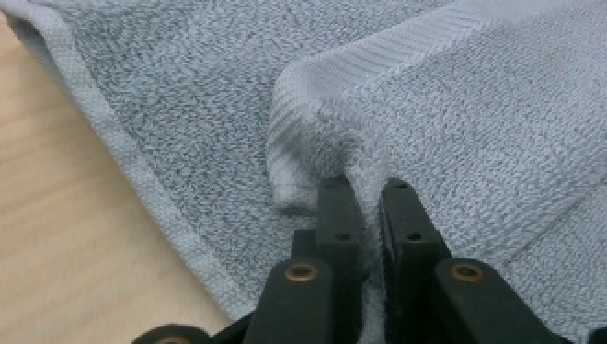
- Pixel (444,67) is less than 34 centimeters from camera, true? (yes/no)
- yes
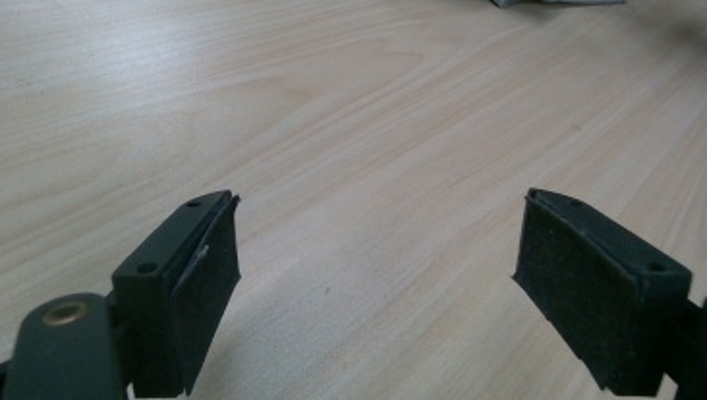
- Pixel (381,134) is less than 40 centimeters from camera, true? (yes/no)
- yes
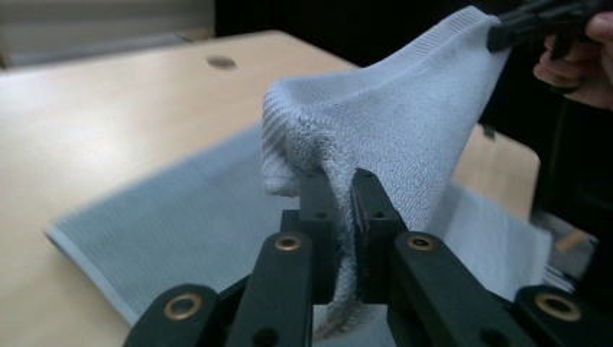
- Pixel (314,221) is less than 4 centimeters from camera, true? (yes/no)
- no
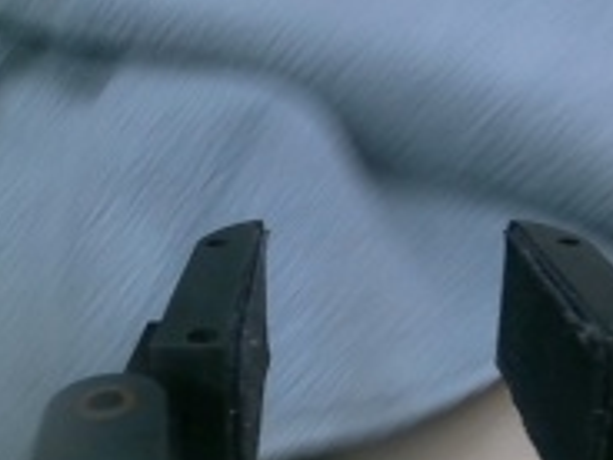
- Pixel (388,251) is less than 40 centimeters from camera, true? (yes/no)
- yes
